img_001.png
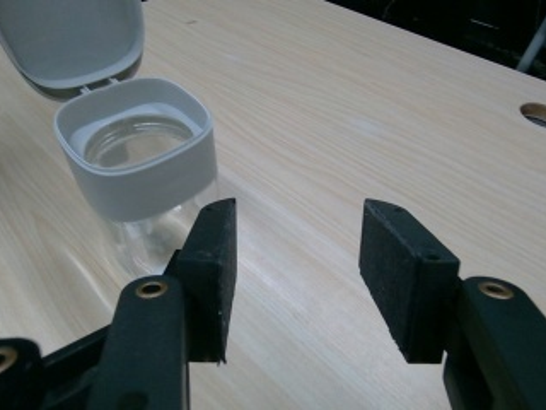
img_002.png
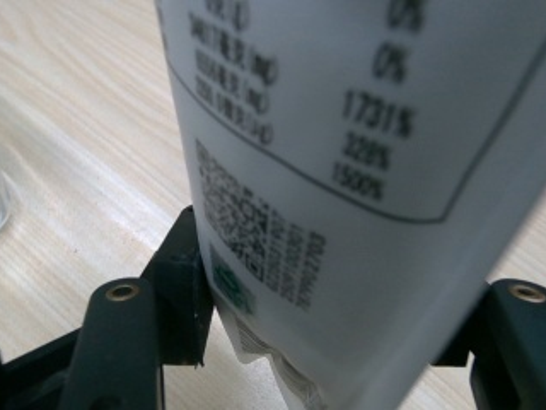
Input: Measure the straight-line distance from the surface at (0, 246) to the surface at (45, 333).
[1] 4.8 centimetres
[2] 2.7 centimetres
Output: [1] 4.8 centimetres
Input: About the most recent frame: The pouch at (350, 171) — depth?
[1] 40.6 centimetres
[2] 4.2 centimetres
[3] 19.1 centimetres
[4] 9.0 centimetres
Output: [2] 4.2 centimetres
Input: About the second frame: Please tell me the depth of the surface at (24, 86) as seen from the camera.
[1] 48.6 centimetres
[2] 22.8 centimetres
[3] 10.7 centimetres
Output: [2] 22.8 centimetres
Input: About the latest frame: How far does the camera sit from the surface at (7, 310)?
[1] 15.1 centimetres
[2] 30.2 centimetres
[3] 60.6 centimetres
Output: [1] 15.1 centimetres
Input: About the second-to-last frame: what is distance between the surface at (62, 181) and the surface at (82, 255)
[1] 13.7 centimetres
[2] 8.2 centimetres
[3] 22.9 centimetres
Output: [2] 8.2 centimetres
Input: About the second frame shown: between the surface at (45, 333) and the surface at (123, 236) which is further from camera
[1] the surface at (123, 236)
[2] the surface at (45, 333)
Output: [1] the surface at (123, 236)
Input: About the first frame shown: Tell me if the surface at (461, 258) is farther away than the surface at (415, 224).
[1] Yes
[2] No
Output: [1] Yes
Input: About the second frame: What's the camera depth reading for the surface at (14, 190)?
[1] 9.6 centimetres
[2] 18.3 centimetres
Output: [2] 18.3 centimetres
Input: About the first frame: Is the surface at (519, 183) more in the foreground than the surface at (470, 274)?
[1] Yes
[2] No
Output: [2] No
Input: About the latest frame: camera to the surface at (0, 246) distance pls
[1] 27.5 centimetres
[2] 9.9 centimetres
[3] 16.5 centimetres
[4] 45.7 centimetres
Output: [3] 16.5 centimetres
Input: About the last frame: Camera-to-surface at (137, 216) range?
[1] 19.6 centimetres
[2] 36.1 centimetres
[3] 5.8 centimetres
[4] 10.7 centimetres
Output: [1] 19.6 centimetres
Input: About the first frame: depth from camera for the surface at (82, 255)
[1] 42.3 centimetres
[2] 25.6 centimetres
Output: [2] 25.6 centimetres
